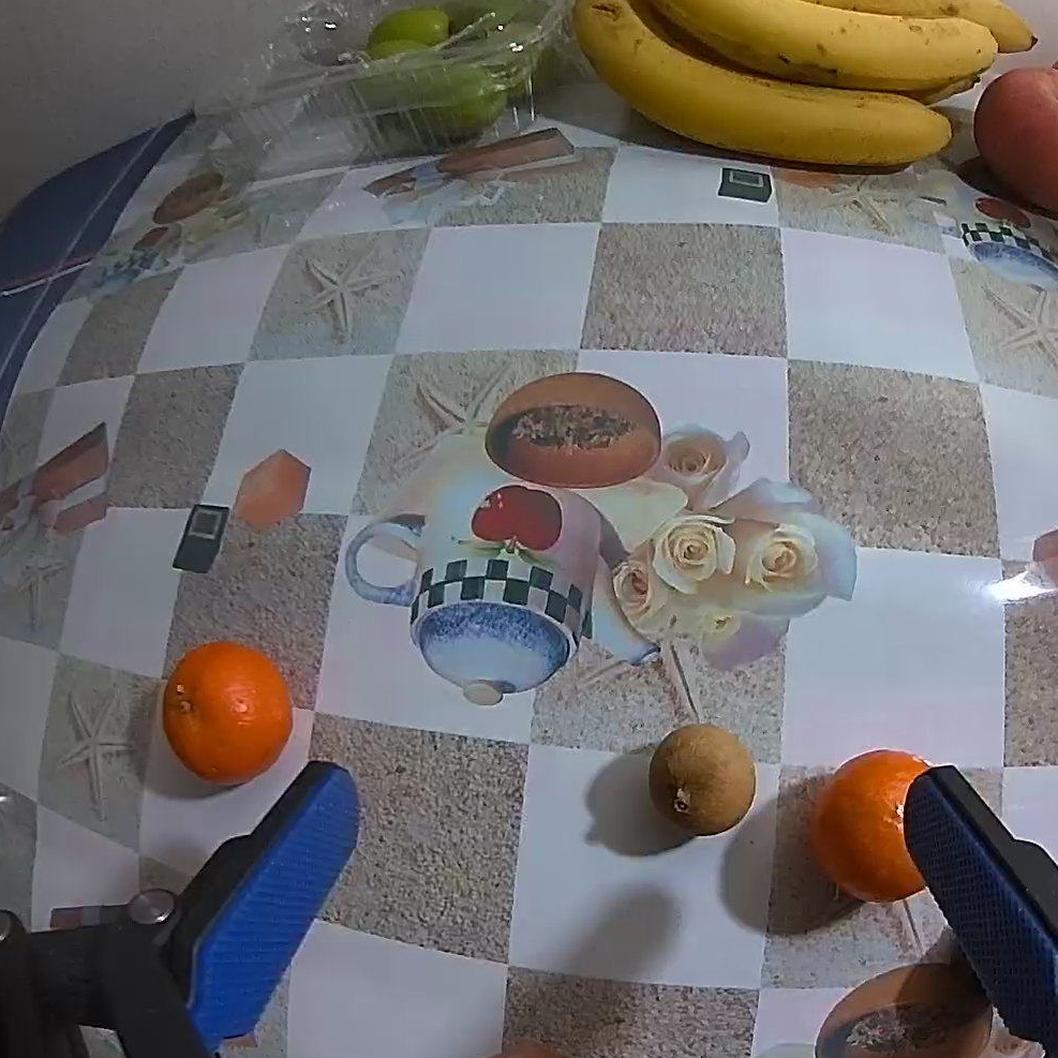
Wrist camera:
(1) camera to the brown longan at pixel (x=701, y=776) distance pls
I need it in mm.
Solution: approximately 142 millimeters
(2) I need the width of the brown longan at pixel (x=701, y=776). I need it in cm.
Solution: approximately 2.5 centimeters
